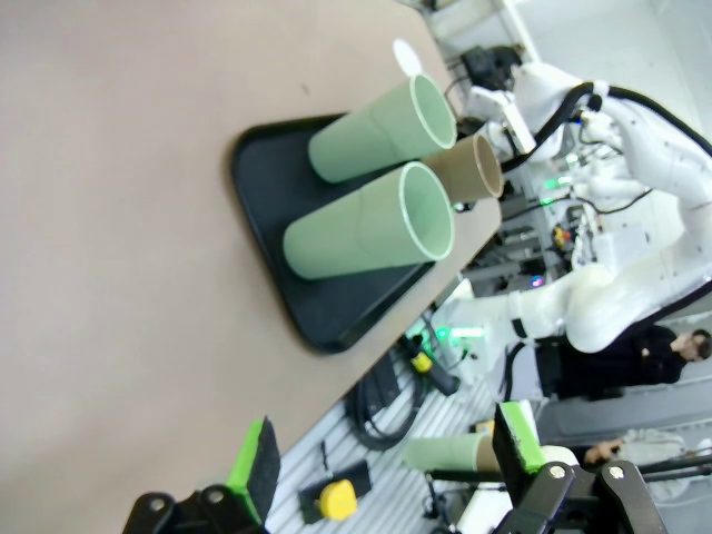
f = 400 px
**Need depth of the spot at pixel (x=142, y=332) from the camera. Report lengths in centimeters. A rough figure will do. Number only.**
29

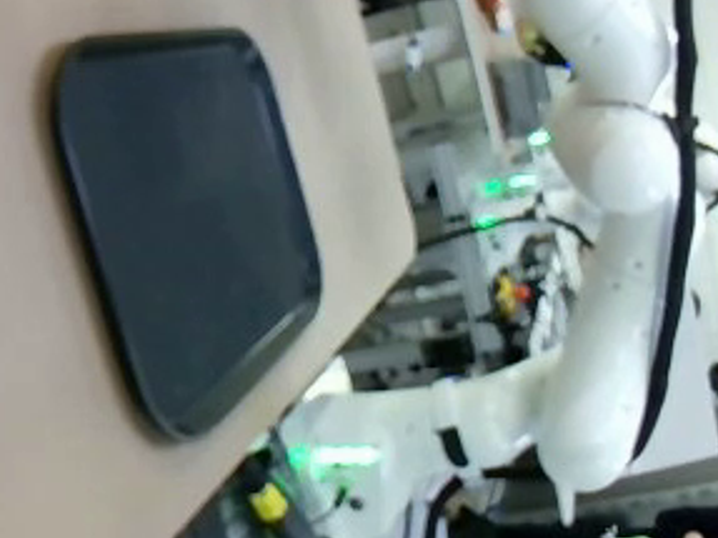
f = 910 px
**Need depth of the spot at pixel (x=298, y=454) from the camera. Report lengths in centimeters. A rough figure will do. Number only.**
108

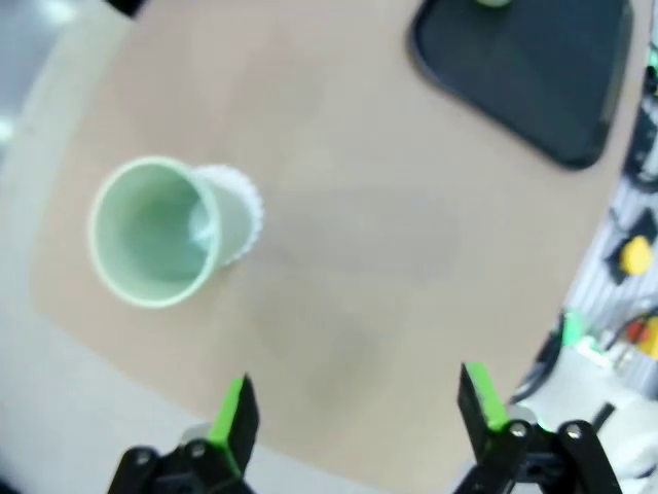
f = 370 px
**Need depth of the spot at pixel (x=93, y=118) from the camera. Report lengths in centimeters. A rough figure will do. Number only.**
35

